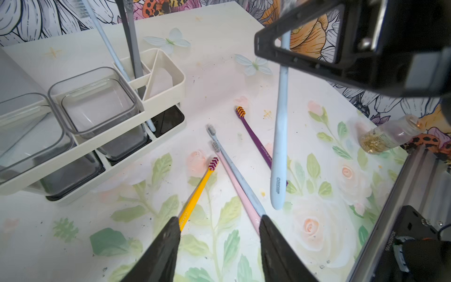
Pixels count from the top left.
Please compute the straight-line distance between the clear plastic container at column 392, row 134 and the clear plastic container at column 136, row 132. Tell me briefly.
It's about 50 cm.
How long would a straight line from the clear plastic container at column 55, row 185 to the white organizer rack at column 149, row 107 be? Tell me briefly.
Roughly 16 cm.
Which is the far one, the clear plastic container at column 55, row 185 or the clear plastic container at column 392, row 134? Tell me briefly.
It's the clear plastic container at column 392, row 134.
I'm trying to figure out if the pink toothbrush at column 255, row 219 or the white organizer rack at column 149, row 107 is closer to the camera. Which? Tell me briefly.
The white organizer rack is closer.
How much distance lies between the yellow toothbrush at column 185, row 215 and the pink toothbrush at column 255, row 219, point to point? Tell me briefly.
Somewhere around 11 cm.
